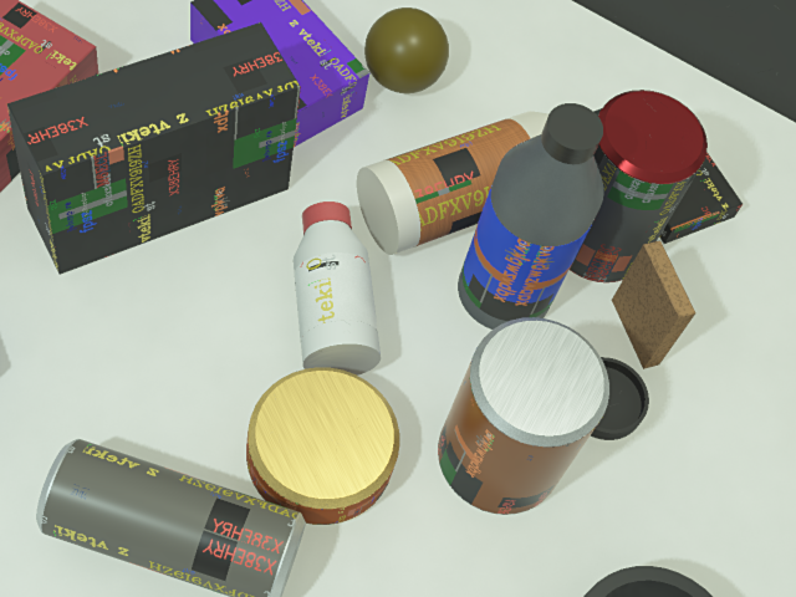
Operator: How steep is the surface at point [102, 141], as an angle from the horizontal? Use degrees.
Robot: ~0°
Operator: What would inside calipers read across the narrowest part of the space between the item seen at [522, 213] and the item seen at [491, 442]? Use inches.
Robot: ~2in
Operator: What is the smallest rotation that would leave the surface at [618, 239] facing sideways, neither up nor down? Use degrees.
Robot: ~0°
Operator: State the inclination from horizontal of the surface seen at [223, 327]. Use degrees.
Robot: ~0°
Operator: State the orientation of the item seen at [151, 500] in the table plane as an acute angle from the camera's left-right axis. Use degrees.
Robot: ~17°
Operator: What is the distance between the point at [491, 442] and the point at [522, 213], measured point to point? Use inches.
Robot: ~5in
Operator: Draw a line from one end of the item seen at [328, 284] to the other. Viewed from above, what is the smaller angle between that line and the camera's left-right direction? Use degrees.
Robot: ~83°
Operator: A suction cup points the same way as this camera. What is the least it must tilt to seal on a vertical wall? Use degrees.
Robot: ~60°
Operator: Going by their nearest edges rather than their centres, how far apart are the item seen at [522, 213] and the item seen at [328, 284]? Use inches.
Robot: ~2in
